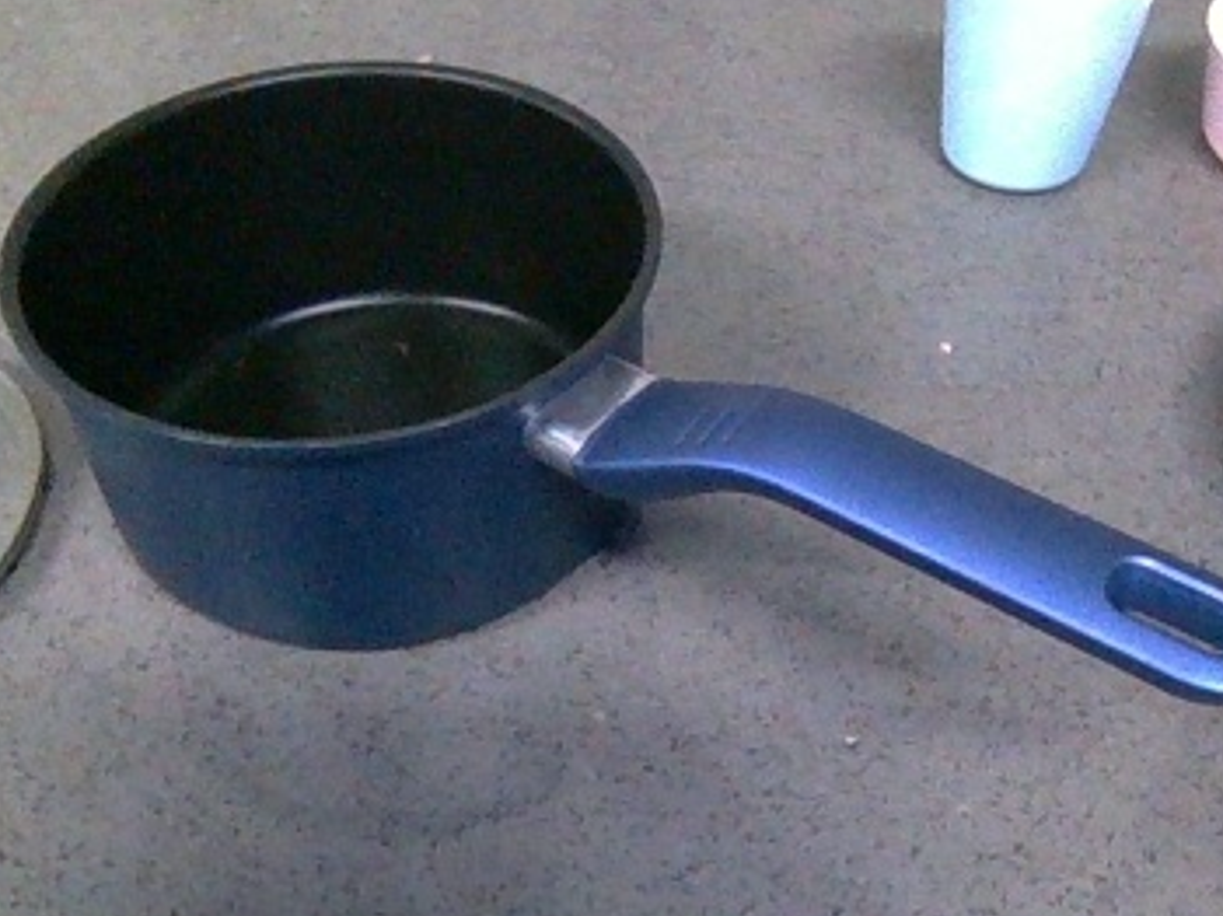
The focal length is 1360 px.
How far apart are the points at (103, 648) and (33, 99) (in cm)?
31.1
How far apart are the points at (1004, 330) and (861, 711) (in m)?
0.183
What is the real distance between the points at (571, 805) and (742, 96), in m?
0.359
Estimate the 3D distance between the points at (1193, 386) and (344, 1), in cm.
41.9
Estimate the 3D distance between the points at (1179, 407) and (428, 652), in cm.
26.5
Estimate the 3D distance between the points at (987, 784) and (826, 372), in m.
0.168
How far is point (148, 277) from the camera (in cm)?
38.3
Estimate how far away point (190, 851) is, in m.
0.344
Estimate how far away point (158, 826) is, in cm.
34.8
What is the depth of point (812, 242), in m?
0.510
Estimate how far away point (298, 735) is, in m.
0.365
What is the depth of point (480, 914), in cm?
33.2
